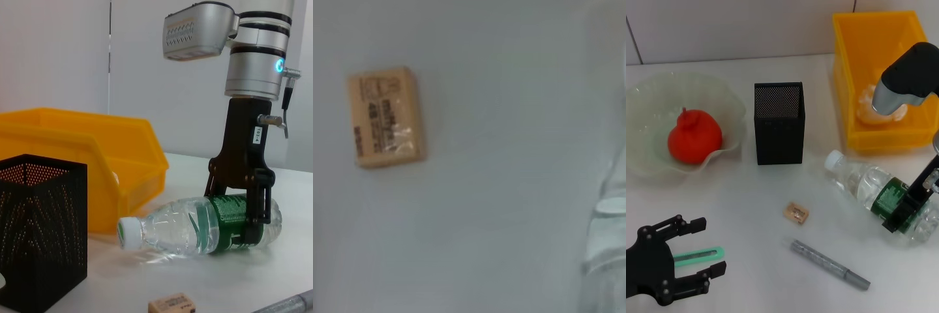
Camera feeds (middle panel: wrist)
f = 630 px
The estimated width of the eraser at (x=386, y=116) is 2.3 cm.
A ruler laid along the eraser at (x=386, y=116) would read about 3.3 cm.
The distance from the camera to the eraser at (x=386, y=116) is 21.2 cm.
